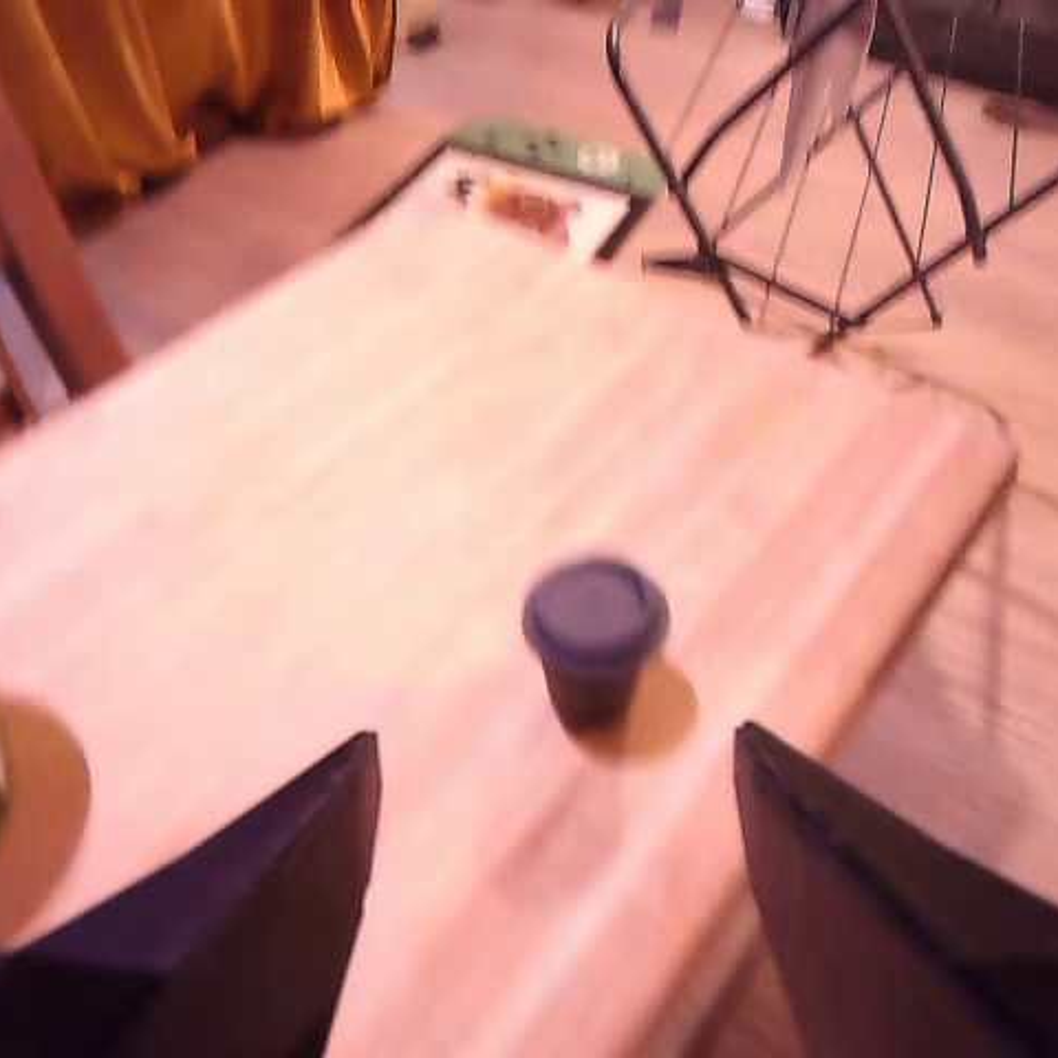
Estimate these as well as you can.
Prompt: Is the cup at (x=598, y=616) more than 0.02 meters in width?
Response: yep

